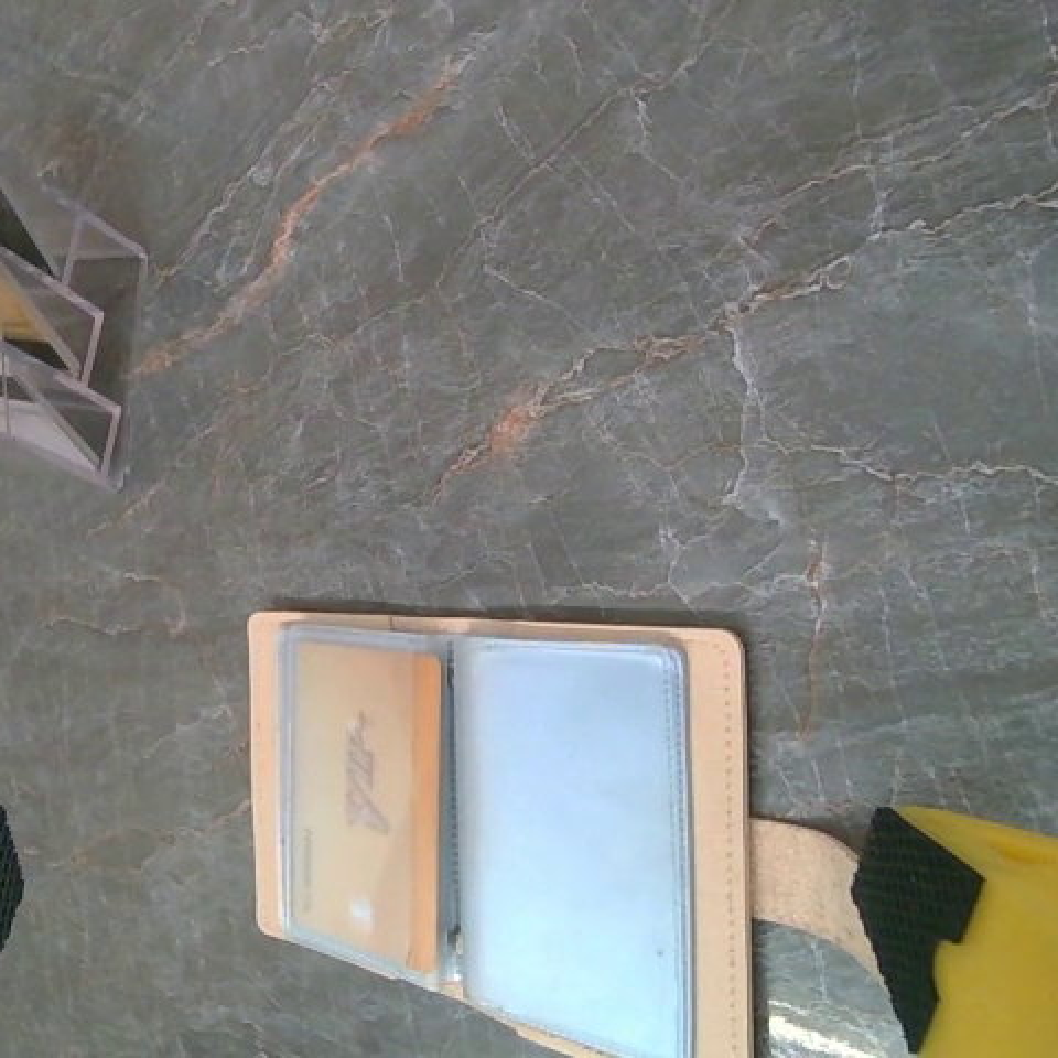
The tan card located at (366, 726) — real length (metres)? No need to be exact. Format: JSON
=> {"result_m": 0.09}
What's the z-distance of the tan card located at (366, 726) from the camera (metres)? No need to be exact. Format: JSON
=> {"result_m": 0.24}
